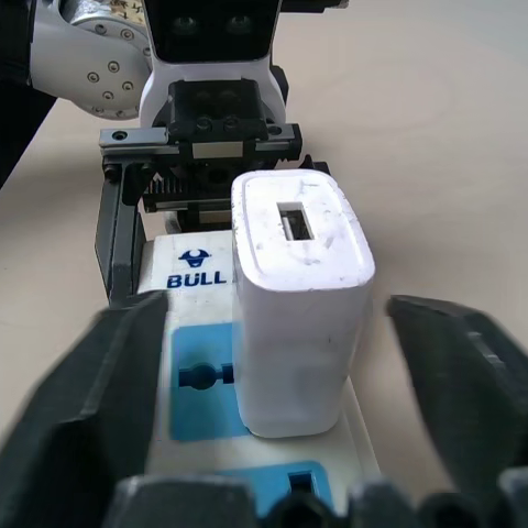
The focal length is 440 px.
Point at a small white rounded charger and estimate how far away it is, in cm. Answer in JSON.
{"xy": [299, 298], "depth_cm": 8.9}
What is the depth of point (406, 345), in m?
0.10
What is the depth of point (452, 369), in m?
0.08
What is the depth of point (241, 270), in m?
0.09
